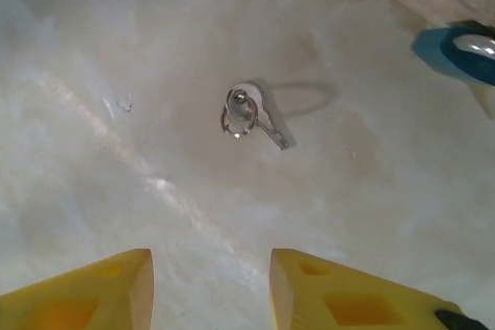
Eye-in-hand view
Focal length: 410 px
- A robot reported the padlock near (485, 57) as the more distant object compared with the key near (250, 113). Was that report accurate?
- No
- A hand sweeping in sideways from the right side of the frame would come level with which one first, the padlock near (485, 57) or the key near (250, 113)?
- The padlock
- If the padlock near (485, 57) and the key near (250, 113) swapped places, would the padlock near (485, 57) end up farther from the camera than it is now?
- Yes
- Which word wrongly describes where the key near (250, 113) is relative to the padlock near (485, 57), left or right?
- Right
